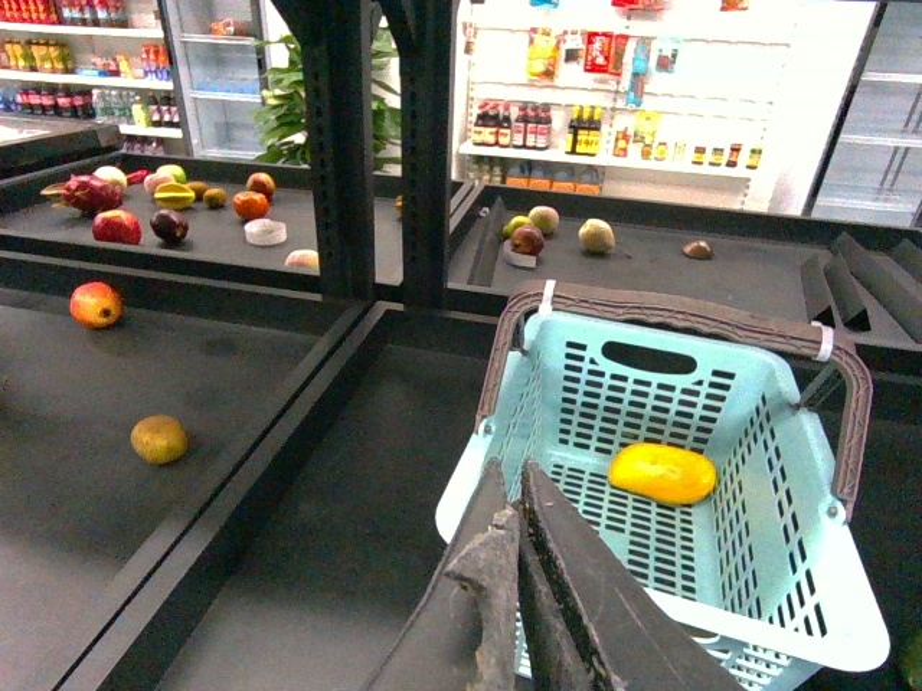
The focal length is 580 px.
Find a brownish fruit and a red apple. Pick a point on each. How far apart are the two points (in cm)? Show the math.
Brownish fruit: pixel (159, 438), depth ~ 68.4 cm
Red apple: pixel (95, 303), depth ~ 96.1 cm
Difference in the image plane ~ 31.5 cm
Depth difference = 96.1 - 68.4 = 27.7 cm
Straight-line distance = sqrt(difference in the image plane**2 + depth difference**2) = sqrt(31.5**2 + 27.7**2) = 41.9 cm
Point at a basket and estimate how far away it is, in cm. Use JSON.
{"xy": [836, 619], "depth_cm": 36.6}
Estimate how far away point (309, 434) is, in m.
0.712
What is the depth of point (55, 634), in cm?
50.2
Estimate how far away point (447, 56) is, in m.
0.784
